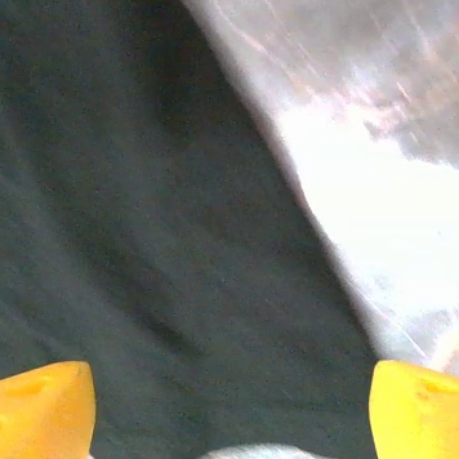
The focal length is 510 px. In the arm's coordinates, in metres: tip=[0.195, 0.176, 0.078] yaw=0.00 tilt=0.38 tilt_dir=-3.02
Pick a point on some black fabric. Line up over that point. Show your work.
Black fabric: pixel (48, 185)
Going straight down, the gripper lands at: (311, 219)
Offset right in the picture ≈ -0.091 m
Offset up in the picture ≈ -0.004 m
Picture right, in the arm's axes = (cos(yaw), sin(yaw)) = (cos(0.00), sin(0.00)) = (1.000, 0.000)
Picture up, in the arm's axes = (-sin(yaw), cos(yaw)) = (0.000, 1.000)
Move = offset right × picture right + offset up × picture up = -0.091 × (1.000, 0.000) + (-0.004) × (0.000, 1.000) = (-0.091, -0.004) m
Target = tip + move = (0.195, 0.176) + (-0.091, -0.004) = (0.104, 0.172) m
Length of the move = √((-0.091)² + (-0.004)²) = 0.091 m
Already lined up (within 0.02 m)? 0.091 ≥ 0.02, so no
